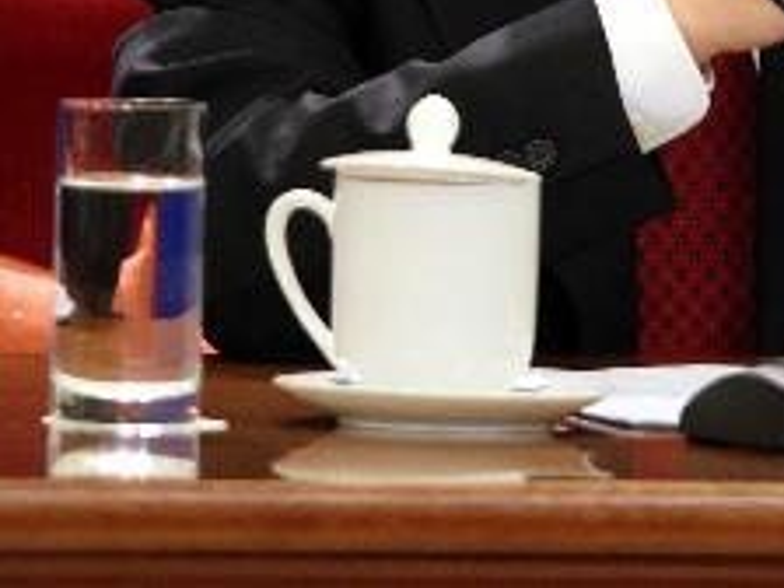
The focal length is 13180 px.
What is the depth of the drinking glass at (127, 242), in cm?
518.5
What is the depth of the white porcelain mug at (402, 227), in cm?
528.3
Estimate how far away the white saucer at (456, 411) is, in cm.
523.5
